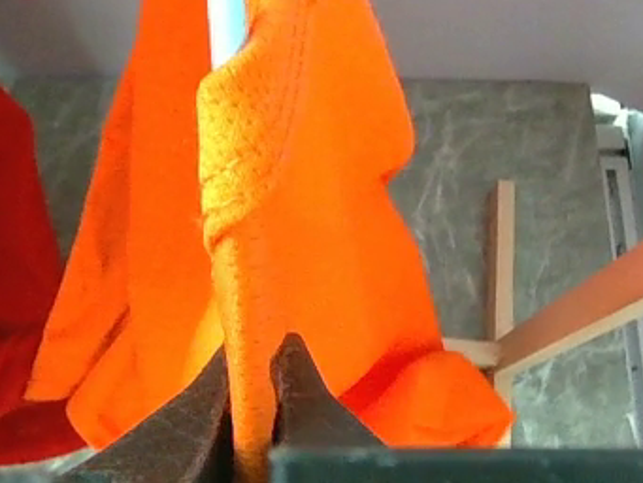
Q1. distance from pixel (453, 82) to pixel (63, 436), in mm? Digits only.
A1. 403

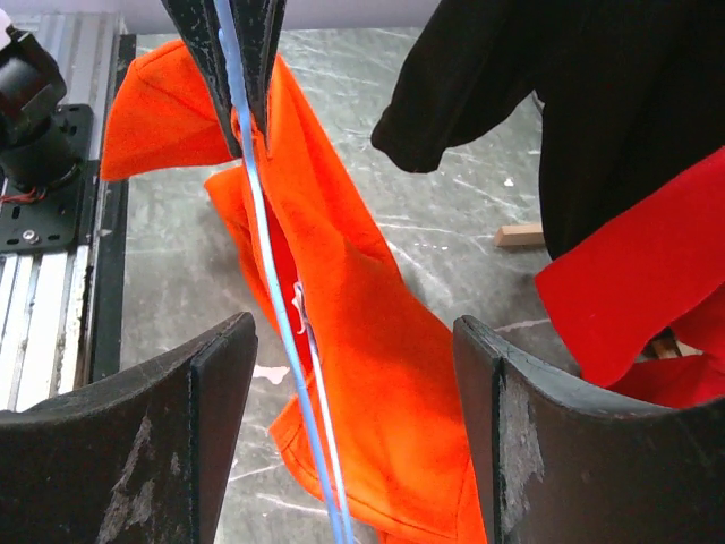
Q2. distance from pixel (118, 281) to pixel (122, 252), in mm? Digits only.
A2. 33

